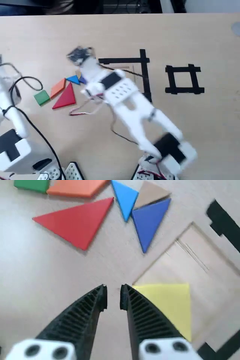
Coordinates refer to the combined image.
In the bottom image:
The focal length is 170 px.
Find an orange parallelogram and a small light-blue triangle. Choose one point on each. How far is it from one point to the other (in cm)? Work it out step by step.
Orange parallelogram: at (75, 187), depth ≈ 19.2 cm
Small light-blue triangle: at (125, 196), depth ≈ 19.5 cm
Difference across the image ≈ 5.7 cm
Depth difference = 19.5 - 19.2 = 0.3 cm
Distance = √(difference across the image² + depth difference²) = √(5.7² + 0.3²) = 5.7 cm
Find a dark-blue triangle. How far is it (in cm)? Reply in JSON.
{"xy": [150, 221], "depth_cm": 19.7}
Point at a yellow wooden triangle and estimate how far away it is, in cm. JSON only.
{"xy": [169, 303], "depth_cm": 20.0}
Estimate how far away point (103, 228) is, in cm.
20.2
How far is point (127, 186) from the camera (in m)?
0.194
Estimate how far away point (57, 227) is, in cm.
19.9
